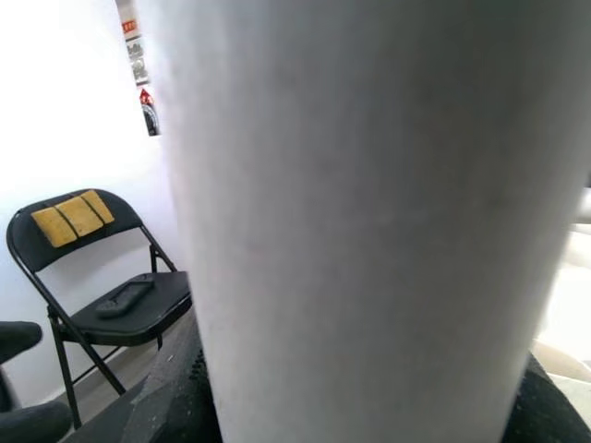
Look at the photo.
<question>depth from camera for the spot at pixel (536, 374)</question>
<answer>~0.07 m</answer>
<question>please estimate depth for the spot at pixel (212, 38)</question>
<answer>~0.05 m</answer>
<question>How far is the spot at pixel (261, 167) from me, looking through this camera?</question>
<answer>~0.05 m</answer>
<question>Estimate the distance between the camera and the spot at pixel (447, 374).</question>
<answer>~0.06 m</answer>
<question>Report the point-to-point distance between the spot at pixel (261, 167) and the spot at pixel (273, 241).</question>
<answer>~0.01 m</answer>
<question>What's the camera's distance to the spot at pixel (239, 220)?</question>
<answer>~0.05 m</answer>
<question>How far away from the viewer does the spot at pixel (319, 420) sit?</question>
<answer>~0.06 m</answer>
